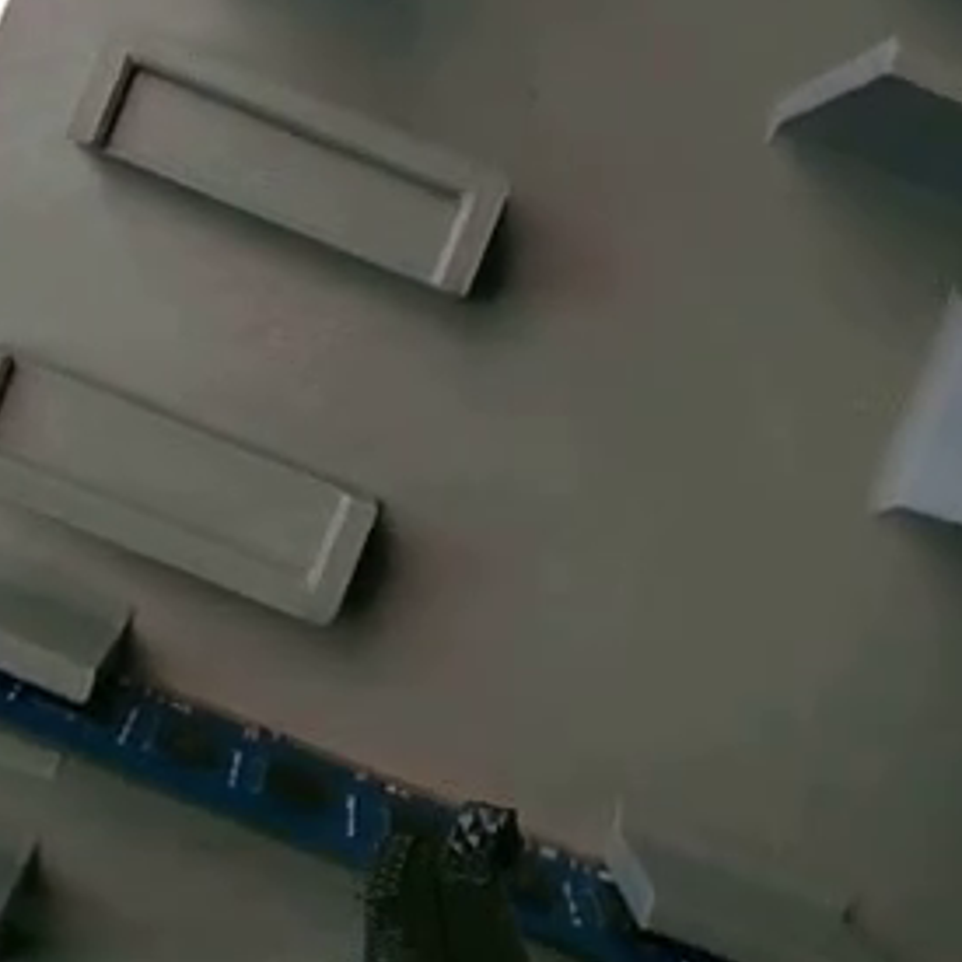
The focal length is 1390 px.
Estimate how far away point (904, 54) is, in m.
0.159
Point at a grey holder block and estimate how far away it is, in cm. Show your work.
Location: (313, 166)
Opposite edges: (91, 80), (487, 238)
Span in the image = sqrt((487 - 91)^2 + (238 - 80)^2) = 426 px
Physical span: about 5.7 cm
Depth = focal length * physical span / span in the image = 1390 * 5.7 / 426 = 18.6 cm
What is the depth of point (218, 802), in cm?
17.4
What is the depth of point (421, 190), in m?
0.187
